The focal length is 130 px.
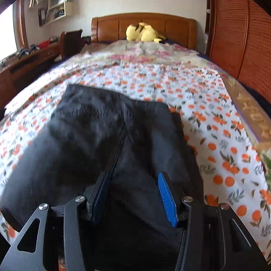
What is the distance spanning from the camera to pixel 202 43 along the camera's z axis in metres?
1.299

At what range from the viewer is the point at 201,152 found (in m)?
0.258

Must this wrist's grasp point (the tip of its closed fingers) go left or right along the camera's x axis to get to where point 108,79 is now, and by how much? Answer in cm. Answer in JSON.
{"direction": "left", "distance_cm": 11.8}

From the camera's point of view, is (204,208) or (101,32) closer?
(204,208)

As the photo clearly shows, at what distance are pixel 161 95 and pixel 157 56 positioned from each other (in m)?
0.654

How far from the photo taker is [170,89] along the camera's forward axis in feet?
1.497

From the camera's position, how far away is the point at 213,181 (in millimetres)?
204

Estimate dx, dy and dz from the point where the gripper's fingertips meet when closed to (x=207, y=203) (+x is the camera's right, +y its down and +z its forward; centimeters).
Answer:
(12.3, 7.3, 4.7)

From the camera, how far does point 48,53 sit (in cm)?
113.2

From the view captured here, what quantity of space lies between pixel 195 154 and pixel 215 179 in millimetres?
70

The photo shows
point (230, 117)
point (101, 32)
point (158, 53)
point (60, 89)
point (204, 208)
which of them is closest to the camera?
point (204, 208)

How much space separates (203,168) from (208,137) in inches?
3.78

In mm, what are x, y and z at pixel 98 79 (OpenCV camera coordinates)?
(-166, -254, 535)

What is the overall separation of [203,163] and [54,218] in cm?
26.1

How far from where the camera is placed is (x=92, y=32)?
135.0 centimetres

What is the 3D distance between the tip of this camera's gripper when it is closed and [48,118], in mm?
370

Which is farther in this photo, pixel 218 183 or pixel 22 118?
pixel 22 118

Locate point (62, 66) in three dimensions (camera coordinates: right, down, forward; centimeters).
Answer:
(-60.0, -57.7, 83.5)

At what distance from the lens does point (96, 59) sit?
0.824 metres

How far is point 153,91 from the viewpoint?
44.0cm

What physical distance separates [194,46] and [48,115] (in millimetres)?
1845

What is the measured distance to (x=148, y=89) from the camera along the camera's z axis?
0.451 m

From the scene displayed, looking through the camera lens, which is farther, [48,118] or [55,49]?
[55,49]

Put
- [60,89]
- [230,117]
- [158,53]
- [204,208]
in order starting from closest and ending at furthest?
[204,208] < [230,117] < [60,89] < [158,53]

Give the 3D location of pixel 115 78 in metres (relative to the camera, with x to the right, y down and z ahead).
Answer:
(-0.089, -0.256, 0.538)

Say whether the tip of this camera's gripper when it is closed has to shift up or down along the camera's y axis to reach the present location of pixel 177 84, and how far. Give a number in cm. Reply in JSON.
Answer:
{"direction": "up", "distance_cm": 25.2}

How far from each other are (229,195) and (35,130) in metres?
0.515
